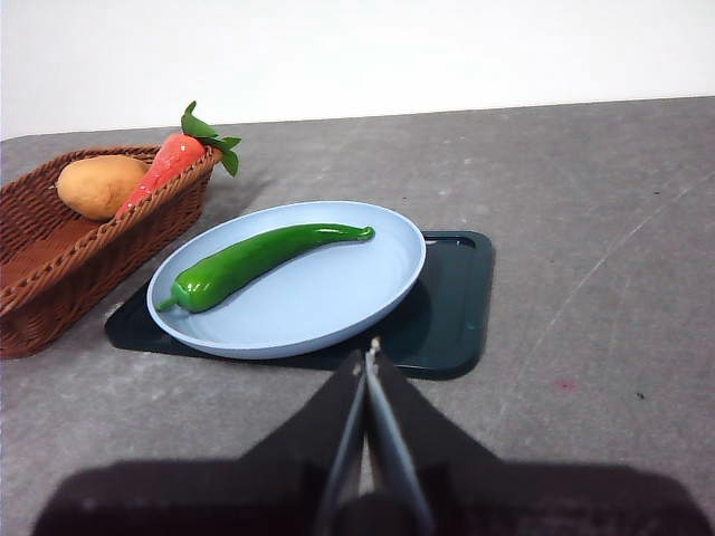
From the viewpoint, the blue plate at column 369, row 295 is farther than the spot at pixel column 552, row 475 by approximately 295 millimetres.
The dark tray at column 453, row 314 and the spot at pixel column 560, row 457 sit about 114 millimetres from each other.
In this image, the depth of the dark tray at column 453, row 314 is roughly 331 millimetres.
